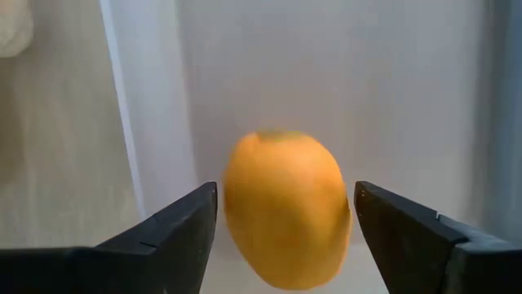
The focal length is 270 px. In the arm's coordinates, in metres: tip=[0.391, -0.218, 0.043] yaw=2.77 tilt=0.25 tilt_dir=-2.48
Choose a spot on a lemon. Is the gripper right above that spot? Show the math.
Lemon: pixel (285, 207)
Where the gripper would land: (291, 192)
Error right in the picture: about -0.005 m
Error up in the picture: about -0.003 m
Picture right, in the arm's axes = (cos(yaw), sin(yaw)) = (cos(2.77), sin(2.77)) = (-0.932, 0.363)
Picture up, in the arm's axes = (-sin(yaw), cos(yaw)) = (-0.363, -0.932)
Move = error right * picture right + error up * picture up = -0.005 * (-0.932, 0.363) + (-0.003) * (-0.363, -0.932) = (0.006, 0.001) m
Target = tip + move = (0.391, -0.218) + (0.006, 0.001) = (0.397, -0.217) m
Length of the move = sqrt(0.006^2 + 0.001^2) = 0.006 m
Lined up (within 0.02 m)? 0.006 < 0.02, so yes
